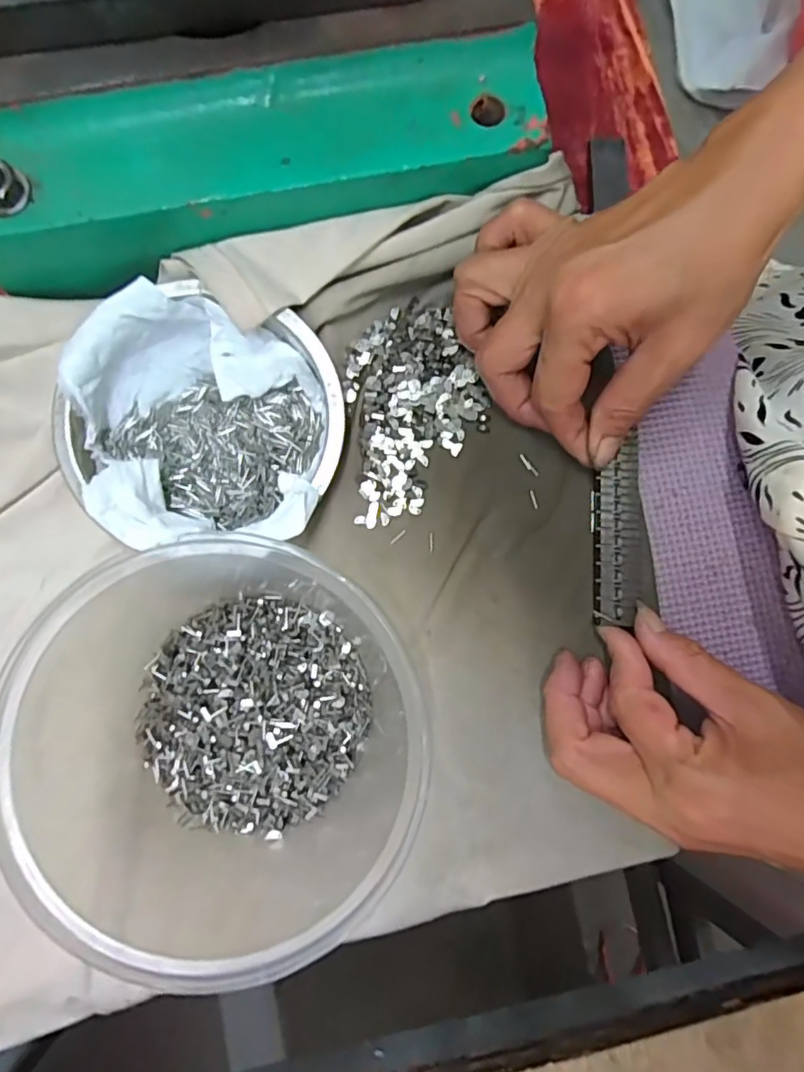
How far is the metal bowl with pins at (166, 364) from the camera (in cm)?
24.7
